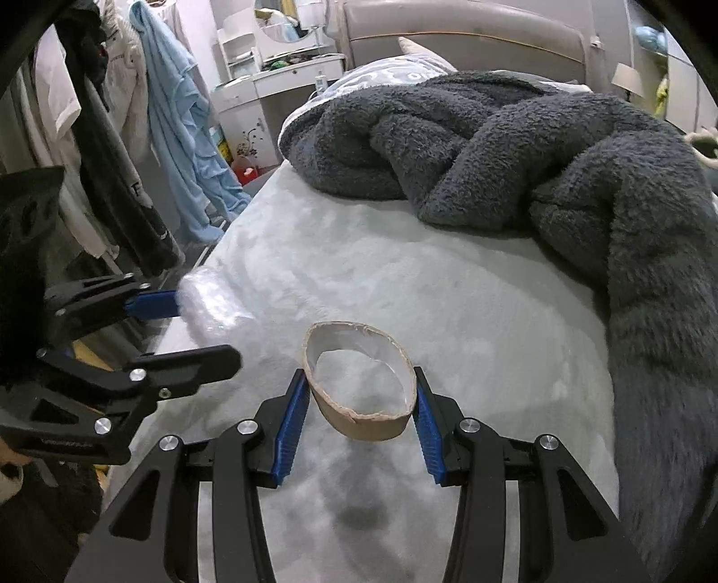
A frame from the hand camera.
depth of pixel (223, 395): 0.170 m
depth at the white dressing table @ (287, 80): 1.060 m
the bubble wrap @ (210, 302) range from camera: 0.116 m
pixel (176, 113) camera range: 0.646 m
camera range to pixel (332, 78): 1.056 m
